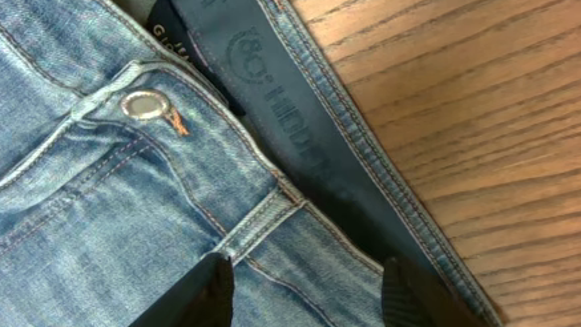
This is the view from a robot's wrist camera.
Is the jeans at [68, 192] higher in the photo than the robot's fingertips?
yes
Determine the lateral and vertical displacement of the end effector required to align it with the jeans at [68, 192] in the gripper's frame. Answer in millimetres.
101 millimetres to the left and 33 millimetres down
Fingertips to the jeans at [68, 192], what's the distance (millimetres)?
133 millimetres
